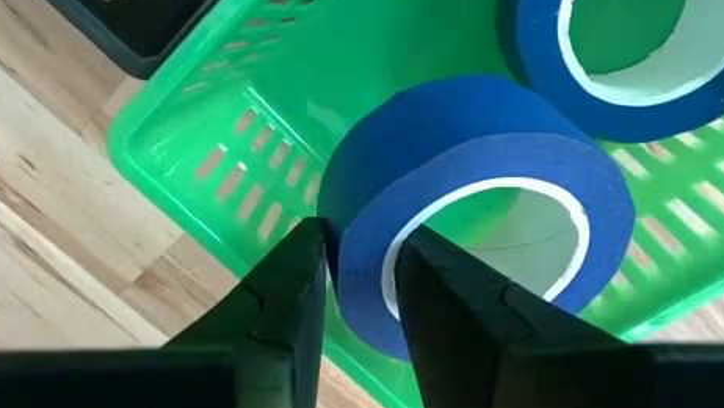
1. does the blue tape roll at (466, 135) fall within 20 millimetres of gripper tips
No.
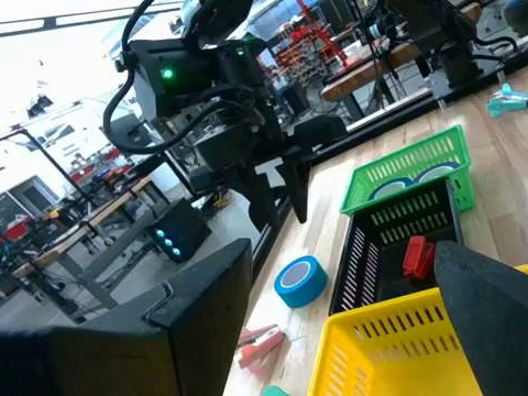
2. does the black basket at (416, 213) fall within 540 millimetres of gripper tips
Yes.
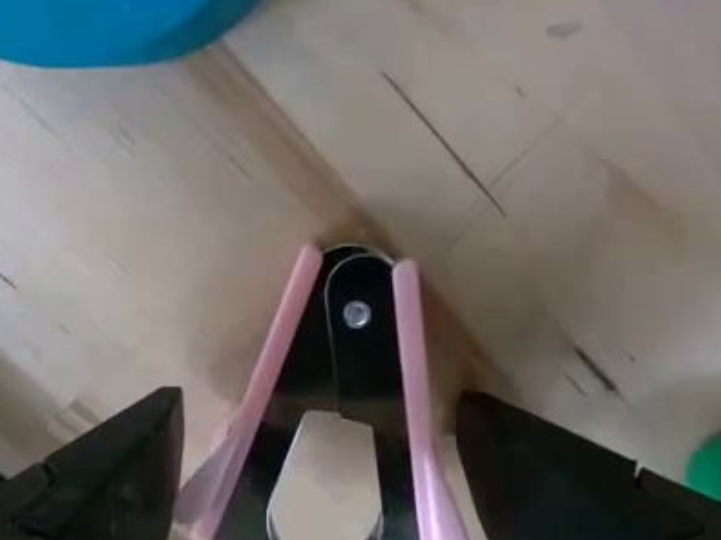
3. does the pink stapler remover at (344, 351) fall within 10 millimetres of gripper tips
No.
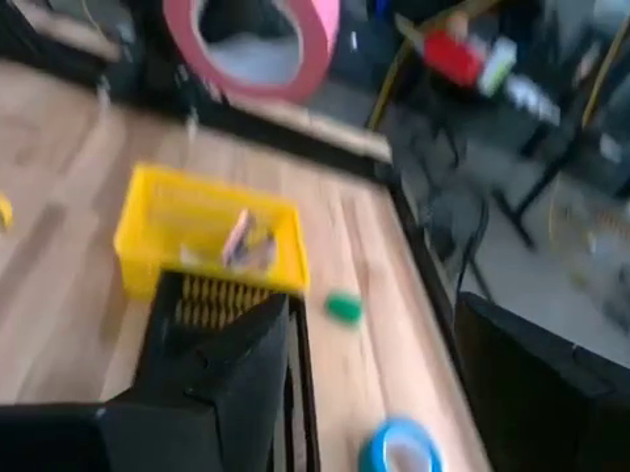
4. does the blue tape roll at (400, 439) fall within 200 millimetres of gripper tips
No.
